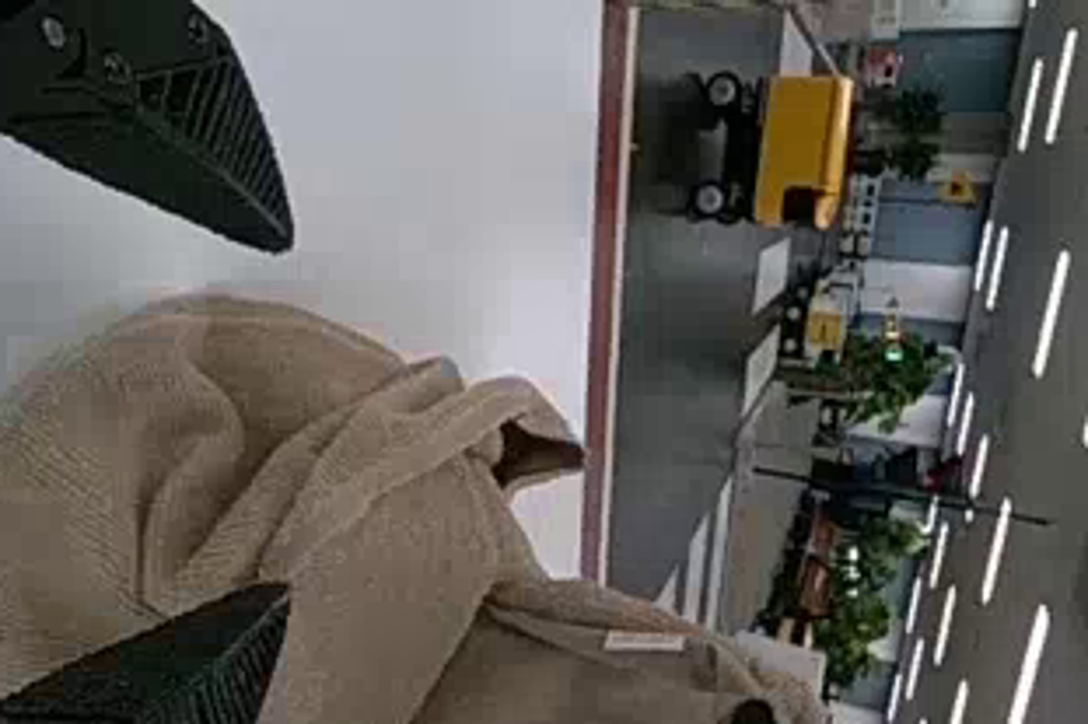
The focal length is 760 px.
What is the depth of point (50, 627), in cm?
22.9
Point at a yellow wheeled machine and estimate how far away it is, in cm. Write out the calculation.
Pixel: (778, 187)
Edge pixels: (765, 225), (777, 79)
Size in the image = sqrt((777 - 765)**2 + (225 - 79)**2) = 146 px
Actual size ~ 72.2 cm
Distance = focal length * actual size / size in the image = 760 * 72.2 / 146 = 375.8 cm
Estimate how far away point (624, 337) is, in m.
3.339
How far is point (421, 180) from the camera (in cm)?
37.9
